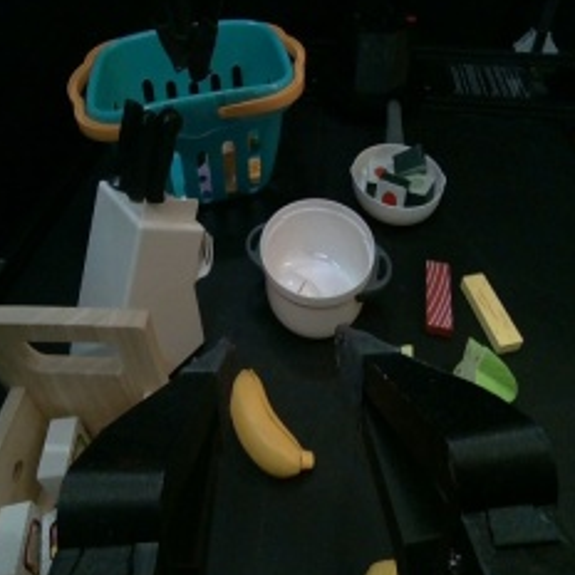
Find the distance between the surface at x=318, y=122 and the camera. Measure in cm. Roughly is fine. 61 cm
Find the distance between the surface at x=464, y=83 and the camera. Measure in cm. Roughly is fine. 66 cm
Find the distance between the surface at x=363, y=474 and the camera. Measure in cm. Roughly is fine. 32 cm
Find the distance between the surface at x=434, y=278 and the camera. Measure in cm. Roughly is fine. 42 cm
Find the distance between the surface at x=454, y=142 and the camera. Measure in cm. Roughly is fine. 57 cm
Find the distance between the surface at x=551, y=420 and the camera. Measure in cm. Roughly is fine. 34 cm
